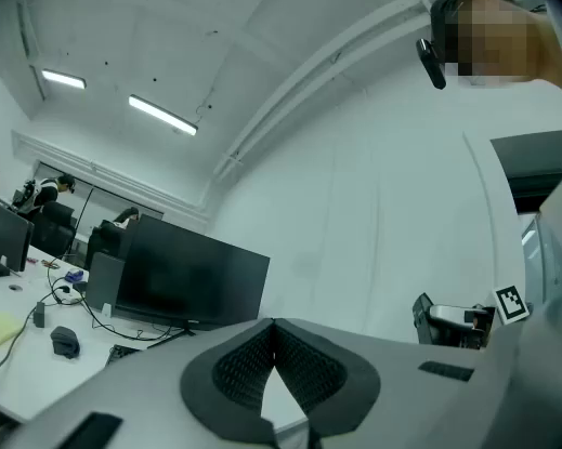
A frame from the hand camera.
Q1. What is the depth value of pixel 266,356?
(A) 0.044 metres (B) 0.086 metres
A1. B

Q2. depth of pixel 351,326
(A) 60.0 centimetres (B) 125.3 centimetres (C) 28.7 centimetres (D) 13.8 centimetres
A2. A

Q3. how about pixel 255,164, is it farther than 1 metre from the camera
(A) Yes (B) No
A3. A

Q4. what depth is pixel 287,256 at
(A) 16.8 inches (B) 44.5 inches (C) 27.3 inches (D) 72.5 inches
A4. B

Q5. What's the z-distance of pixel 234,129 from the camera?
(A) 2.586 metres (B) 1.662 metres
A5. A

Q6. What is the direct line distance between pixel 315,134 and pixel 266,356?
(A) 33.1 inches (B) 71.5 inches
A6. B

